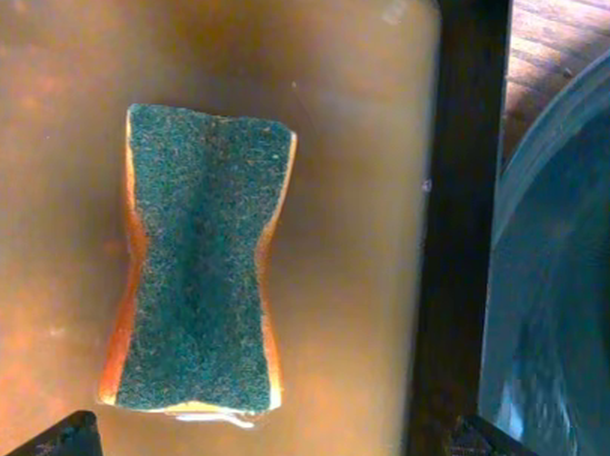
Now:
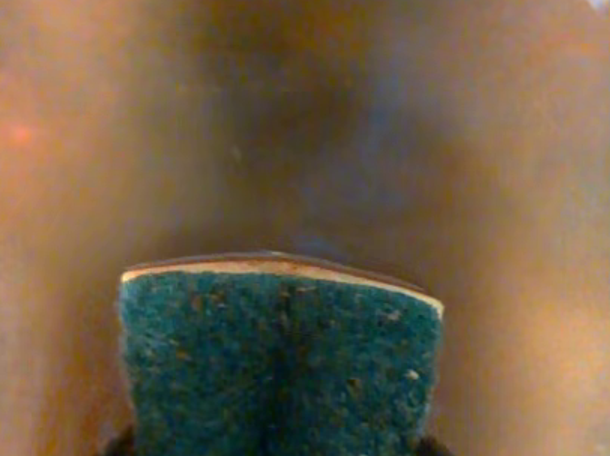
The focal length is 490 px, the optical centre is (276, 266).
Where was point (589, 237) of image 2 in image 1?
[383, 152]
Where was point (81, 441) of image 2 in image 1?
[86, 274]
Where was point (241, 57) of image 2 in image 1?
[171, 49]
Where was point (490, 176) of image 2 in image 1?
[323, 117]
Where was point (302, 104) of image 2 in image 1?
[209, 76]
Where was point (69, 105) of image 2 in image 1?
[68, 78]
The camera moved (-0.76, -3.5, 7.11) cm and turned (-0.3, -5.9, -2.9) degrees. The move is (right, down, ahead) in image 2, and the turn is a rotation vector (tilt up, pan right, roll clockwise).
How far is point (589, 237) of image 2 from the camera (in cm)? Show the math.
In image 1: (383, 152)
Lens distortion: small
Corrected for the turn = (383, 152) rotated by (0.3, 5.9, 2.9) degrees = (443, 153)
Parallax in x = 443 - 589 = -146 px
Pixels from centre = 443 - 276 = 167 px
Depth = (focal length · move right - pixels from centre · move ahead) / parallax = (490 · (-0.76) - 167 · 7.11) / (-146) = (-372.4 - 1187.37) / (-146) = -1559.77 / (-146) = 10.7 cm
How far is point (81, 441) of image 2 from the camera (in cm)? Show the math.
In image 1: (86, 274)
Lens distortion: small
Corrected for the turn = (86, 274) rotated by (0.3, 5.9, 2.9) degrees = (142, 263)
Parallax in y = 263 - 441 = -178 px
Pixels from centre = 263 - 266 = -3 px
Depth = (focal length · move down - pixels from centre · move ahead) / parallax = (490 · (-3.5) - (-3) · 7.11) / (-178) = (-1715 - (-21.33)) / (-178) = -1693.67 / (-178) = 9.5 cm
